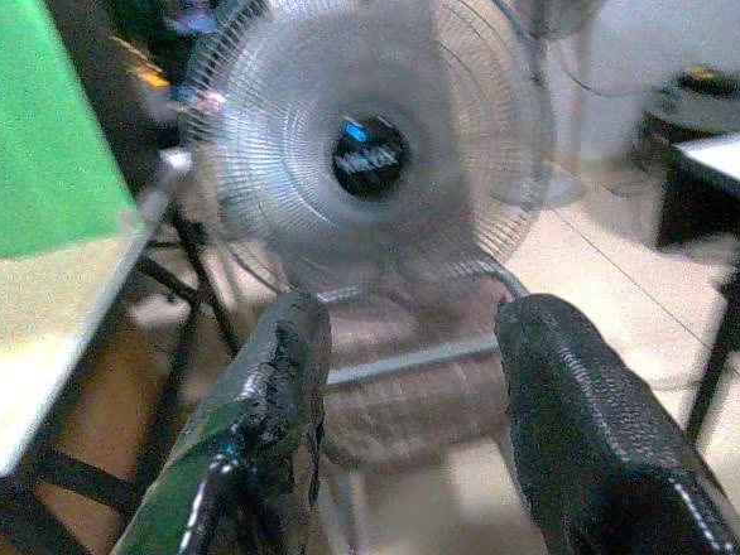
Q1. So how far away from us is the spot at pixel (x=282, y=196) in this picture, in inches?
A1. I'd estimate 24 inches.

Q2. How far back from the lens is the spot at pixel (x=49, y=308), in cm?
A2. 46 centimetres, roughly.

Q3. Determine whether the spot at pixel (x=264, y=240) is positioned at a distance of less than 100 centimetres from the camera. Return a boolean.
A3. True

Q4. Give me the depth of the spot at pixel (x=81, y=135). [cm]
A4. About 52 centimetres.

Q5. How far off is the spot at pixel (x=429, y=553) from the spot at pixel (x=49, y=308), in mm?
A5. Around 702 millimetres, point to point.

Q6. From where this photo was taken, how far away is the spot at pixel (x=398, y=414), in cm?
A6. 69 centimetres from the camera.

